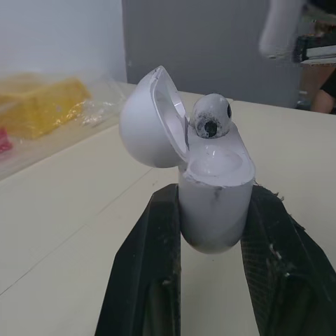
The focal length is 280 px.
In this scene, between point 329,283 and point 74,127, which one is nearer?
point 329,283

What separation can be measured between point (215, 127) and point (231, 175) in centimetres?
1.7

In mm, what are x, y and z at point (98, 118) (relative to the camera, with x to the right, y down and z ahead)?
(-121, -87, 478)

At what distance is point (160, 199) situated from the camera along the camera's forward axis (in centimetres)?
7.8

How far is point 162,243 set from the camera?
0.063 metres

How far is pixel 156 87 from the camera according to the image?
0.239 feet

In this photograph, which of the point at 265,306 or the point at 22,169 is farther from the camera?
the point at 22,169

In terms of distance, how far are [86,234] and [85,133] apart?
0.227m

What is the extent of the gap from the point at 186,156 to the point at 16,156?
356 mm

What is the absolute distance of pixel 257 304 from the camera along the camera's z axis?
0.068 m

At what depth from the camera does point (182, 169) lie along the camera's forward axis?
0.073 metres

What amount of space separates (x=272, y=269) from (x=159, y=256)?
0.084 feet

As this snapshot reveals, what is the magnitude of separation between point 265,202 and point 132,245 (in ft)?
0.122

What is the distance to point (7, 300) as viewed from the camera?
0.181 m

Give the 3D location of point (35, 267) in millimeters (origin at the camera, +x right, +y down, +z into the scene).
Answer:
(-98, 74, 205)

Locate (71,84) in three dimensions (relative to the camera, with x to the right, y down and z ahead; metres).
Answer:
(-0.169, -0.146, 0.485)

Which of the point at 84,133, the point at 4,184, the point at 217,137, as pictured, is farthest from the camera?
the point at 84,133

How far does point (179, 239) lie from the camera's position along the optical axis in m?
0.068

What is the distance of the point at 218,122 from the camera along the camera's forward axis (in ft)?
0.254

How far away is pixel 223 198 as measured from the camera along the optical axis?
2.64 inches

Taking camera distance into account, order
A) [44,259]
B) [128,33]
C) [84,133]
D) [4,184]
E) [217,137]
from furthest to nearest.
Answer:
[128,33]
[84,133]
[4,184]
[44,259]
[217,137]

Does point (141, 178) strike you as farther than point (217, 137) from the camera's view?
Yes

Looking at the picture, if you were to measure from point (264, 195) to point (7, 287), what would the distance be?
0.194 meters
